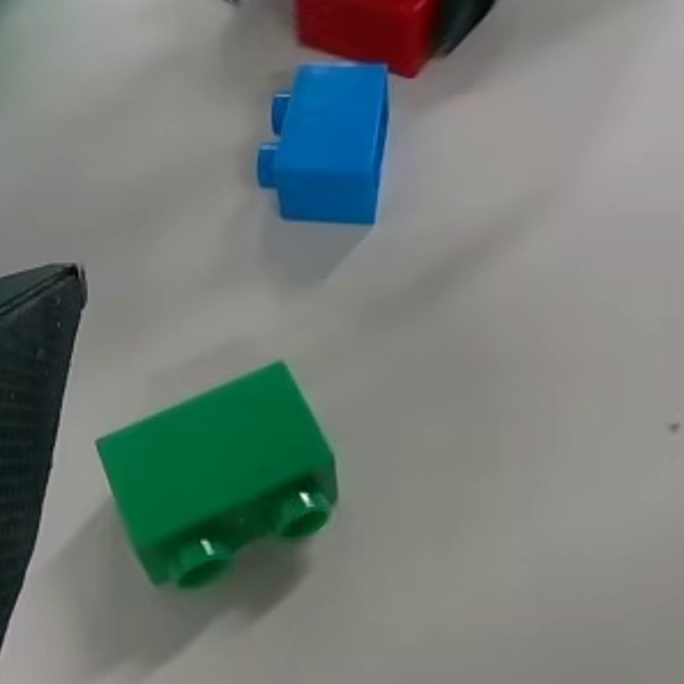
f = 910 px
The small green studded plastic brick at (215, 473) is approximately 1.2 inches in width.
